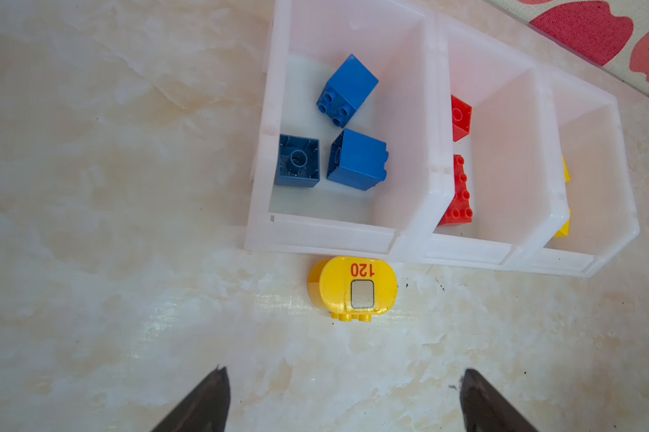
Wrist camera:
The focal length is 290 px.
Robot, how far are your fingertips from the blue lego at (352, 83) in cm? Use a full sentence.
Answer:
The straight-line distance between the gripper tips and the blue lego at (352, 83) is 21.3 cm.
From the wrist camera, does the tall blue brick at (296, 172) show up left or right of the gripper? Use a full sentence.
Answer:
The side of the gripper that the tall blue brick at (296, 172) is on is the left.
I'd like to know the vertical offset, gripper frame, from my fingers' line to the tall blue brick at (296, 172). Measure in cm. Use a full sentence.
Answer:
Looking through the wrist camera, the vertical separation between the gripper's forward line and the tall blue brick at (296, 172) is 1.4 cm up.
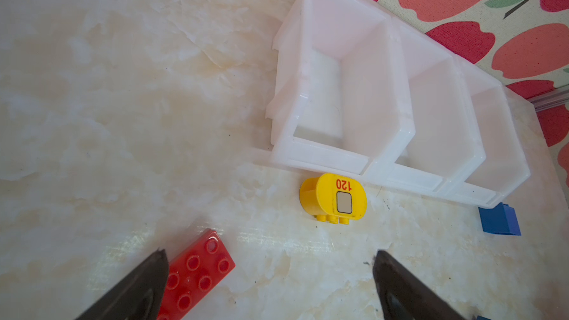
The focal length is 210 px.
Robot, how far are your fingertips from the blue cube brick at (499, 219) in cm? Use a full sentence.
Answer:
The straight-line distance between the gripper tips and the blue cube brick at (499, 219) is 43.2 cm.
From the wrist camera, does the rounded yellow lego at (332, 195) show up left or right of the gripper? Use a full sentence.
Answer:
The side of the gripper that the rounded yellow lego at (332, 195) is on is the right.
